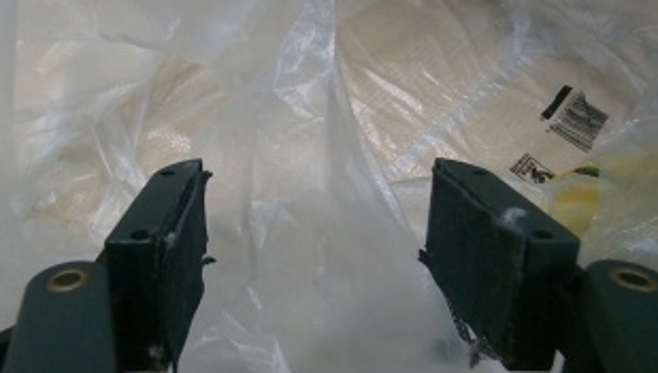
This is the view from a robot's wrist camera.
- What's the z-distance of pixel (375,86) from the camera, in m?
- Pixel (375,86) sits about 0.223 metres away.
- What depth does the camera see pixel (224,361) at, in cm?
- Roughly 14.3 centimetres.
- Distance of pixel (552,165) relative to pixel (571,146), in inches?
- approx 0.7 inches
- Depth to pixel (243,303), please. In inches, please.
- Depth: 6.1 inches.
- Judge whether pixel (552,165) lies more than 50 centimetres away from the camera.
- nope
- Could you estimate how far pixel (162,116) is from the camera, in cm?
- About 18.6 centimetres.
